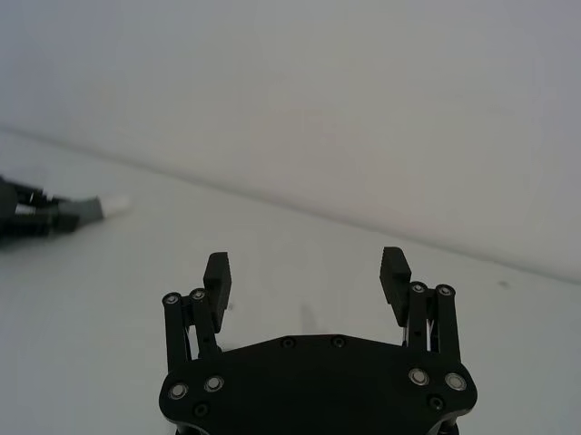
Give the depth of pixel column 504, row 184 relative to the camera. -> around 37.0 centimeters
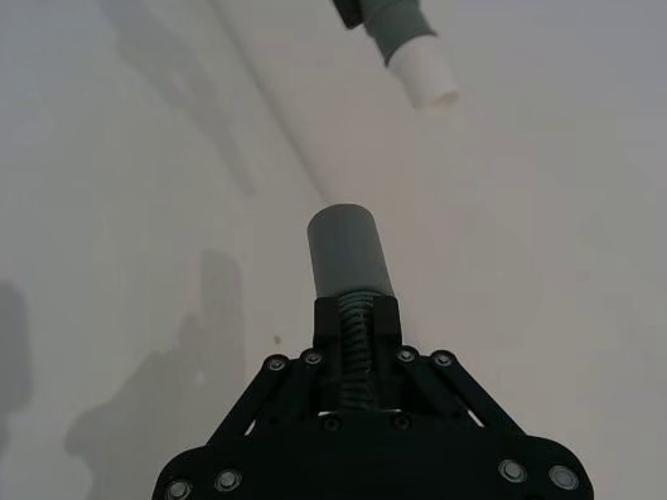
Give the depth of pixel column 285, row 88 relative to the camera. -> around 38.8 centimeters
